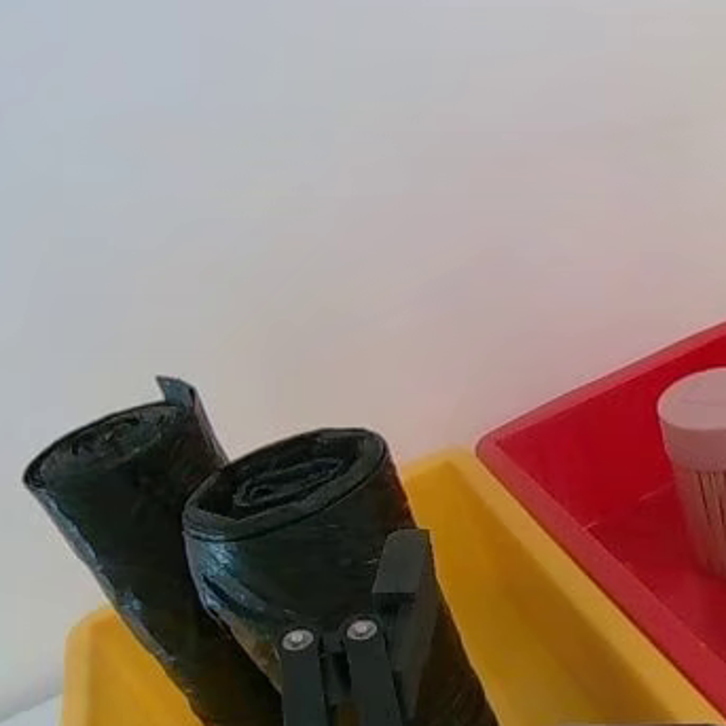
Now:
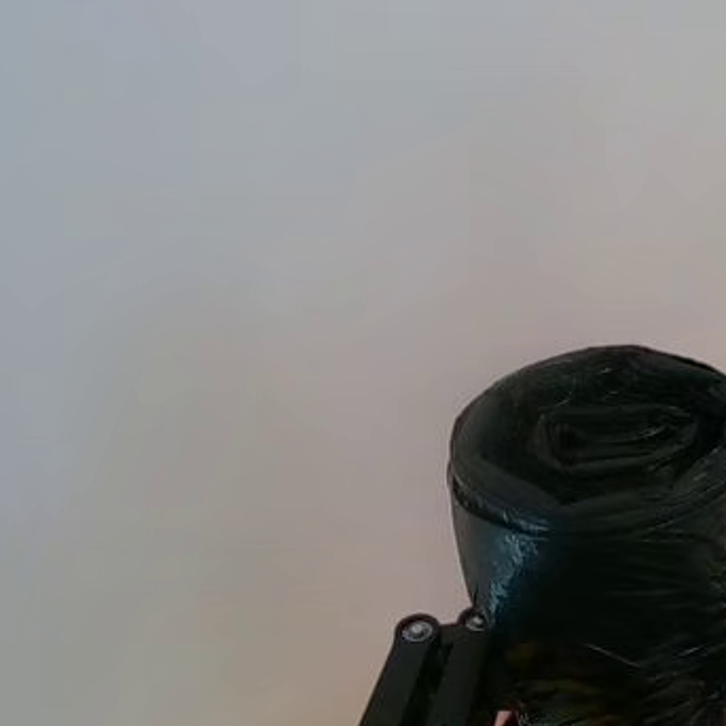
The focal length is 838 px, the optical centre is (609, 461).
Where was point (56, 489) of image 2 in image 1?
[25, 204]
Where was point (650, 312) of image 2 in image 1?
[599, 126]
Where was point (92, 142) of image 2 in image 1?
out of view
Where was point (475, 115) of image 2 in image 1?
out of view
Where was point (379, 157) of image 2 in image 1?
out of view
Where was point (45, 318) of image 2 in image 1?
[18, 40]
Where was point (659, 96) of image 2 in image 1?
out of view
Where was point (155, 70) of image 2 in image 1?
out of view
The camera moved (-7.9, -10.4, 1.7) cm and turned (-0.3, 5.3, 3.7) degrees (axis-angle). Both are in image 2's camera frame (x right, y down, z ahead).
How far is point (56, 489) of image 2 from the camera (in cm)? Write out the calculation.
Same point in image 1: (25, 204)
Lens distortion: too large to triangulate
Depth by eye: about 30.7 cm
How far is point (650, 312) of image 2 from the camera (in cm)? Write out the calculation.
Same point in image 1: (599, 126)
Lens distortion: small
With the camera's turn undone = (599, 126) rotated by (0.3, -5.3, -3.7) degrees = (499, 123)
Disparity in y = 123 - 312 = -189 px
Pixels from centre = 123 - 461 = -338 px
Depth = (focal length * move down - pixels from centre * move ahead) / disparity = (838 * (-10.4) - (-338) * 1.7) / (-189) = (-8715.2 - (-574.6)) / (-189) = -8140.6 / (-189) = 43.1 cm
